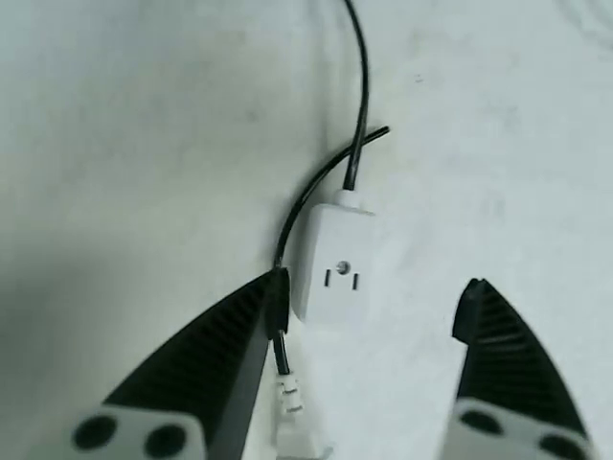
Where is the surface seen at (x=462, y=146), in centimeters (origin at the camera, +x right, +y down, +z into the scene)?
(7.6, -4.4, 22.5)

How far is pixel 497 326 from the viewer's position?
104 mm

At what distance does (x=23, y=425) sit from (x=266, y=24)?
0.652 feet

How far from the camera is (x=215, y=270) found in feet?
0.62

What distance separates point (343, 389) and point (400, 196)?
9.6cm

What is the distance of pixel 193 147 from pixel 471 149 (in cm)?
14.0

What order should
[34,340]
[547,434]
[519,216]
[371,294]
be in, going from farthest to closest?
1. [519,216]
2. [371,294]
3. [34,340]
4. [547,434]

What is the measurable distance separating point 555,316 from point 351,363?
116mm

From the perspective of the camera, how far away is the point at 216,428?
0.255ft

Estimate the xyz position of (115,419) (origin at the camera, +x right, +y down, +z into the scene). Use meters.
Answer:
(-0.034, 0.032, 0.074)

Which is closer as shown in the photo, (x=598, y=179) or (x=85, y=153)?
(x=85, y=153)

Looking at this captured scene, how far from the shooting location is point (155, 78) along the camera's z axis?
0.19 meters

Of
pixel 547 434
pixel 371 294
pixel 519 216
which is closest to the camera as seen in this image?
pixel 547 434

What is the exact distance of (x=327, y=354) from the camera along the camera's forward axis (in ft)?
0.65

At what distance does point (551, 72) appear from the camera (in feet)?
0.80

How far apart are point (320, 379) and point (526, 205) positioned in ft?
0.47

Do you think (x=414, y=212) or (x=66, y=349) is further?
(x=414, y=212)

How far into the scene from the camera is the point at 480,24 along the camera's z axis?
23.4 cm

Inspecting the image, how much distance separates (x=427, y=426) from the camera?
0.684 feet

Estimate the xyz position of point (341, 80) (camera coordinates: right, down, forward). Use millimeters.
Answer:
(13, -73, 211)

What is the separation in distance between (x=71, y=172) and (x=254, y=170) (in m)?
0.07

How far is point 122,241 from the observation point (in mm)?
181

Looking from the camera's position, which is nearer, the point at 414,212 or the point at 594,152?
the point at 414,212
